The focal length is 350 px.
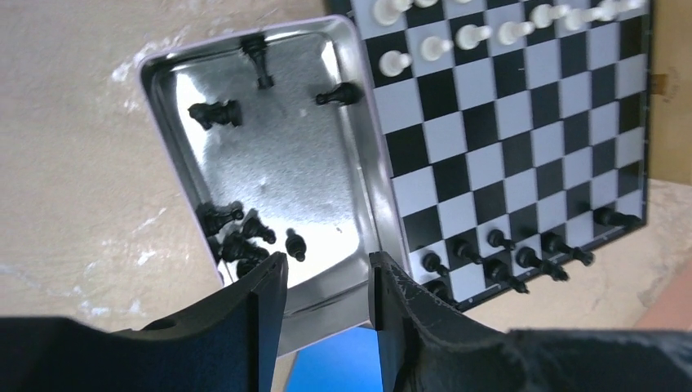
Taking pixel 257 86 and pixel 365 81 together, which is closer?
pixel 365 81

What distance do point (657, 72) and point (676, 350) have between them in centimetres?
39.1

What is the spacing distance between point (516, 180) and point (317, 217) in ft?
0.549

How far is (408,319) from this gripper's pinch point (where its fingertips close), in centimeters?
7.5

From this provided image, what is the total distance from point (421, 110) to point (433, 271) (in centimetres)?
12.7

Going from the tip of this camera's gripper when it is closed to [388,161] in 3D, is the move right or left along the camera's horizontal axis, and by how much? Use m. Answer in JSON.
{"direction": "right", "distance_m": 0.035}

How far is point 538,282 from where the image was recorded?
354 millimetres

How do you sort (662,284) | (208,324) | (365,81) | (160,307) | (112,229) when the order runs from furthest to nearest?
(662,284)
(160,307)
(112,229)
(365,81)
(208,324)

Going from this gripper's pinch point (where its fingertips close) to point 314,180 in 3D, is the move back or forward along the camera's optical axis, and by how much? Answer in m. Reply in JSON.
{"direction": "forward", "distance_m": 0.105}

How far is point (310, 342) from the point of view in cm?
23.0

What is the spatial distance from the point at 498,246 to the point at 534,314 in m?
0.124

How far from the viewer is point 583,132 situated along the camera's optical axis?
30.1 cm

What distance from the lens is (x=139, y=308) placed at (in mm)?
239

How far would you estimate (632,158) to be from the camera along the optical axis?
32.8 cm

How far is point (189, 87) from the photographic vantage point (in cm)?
21.3

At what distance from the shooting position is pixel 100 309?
0.232 meters

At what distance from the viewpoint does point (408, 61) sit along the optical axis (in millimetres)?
234

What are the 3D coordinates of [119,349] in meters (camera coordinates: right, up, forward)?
(-0.028, -0.018, 0.042)

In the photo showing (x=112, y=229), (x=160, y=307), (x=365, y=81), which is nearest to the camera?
(x=365, y=81)

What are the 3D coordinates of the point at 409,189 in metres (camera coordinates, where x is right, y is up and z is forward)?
(0.043, 0.007, 0.263)

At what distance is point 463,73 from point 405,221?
0.116 metres

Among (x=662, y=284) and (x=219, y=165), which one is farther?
(x=662, y=284)

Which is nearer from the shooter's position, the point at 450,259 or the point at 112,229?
the point at 112,229

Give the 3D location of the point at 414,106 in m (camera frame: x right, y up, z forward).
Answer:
(0.045, 0.065, 0.247)

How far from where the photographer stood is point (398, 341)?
0.259 feet

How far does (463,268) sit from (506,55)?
0.171 meters

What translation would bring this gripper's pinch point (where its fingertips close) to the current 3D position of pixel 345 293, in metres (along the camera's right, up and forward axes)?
(0.003, -0.049, 0.127)
